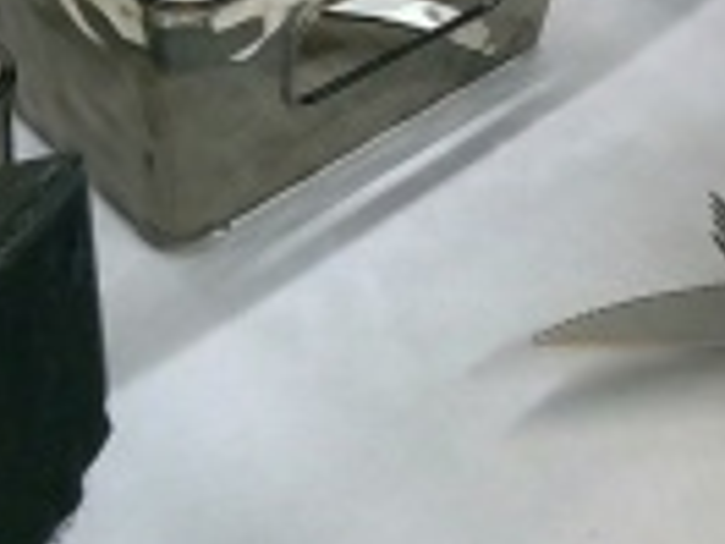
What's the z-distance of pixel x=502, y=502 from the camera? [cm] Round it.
27 centimeters
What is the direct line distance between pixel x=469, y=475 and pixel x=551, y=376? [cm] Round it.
4 centimeters
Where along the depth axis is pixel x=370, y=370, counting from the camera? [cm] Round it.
28 centimeters
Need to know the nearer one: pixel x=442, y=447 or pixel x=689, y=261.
Pixel x=442, y=447
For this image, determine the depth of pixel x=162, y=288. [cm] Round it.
29 centimeters
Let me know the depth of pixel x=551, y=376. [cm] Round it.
29 centimeters
